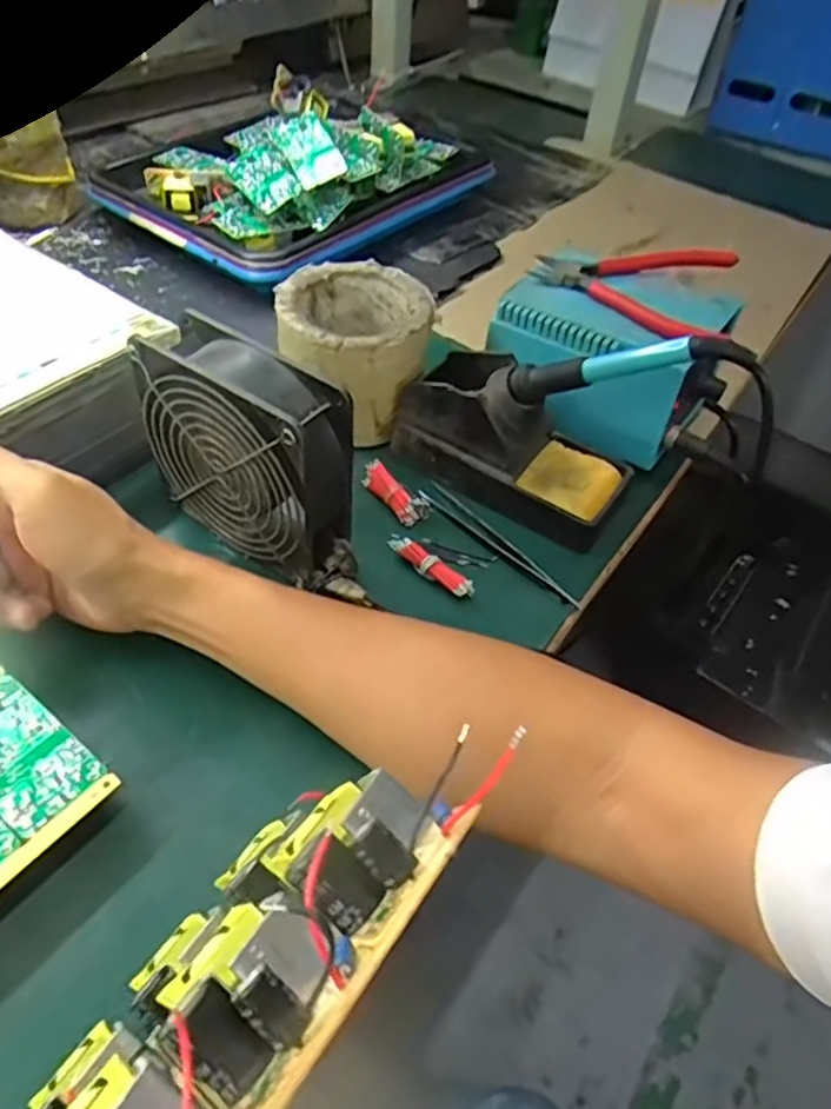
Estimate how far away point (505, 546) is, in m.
0.44
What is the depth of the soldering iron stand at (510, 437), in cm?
46.2
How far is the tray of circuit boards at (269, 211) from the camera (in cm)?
68.6
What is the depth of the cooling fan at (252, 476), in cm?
39.1
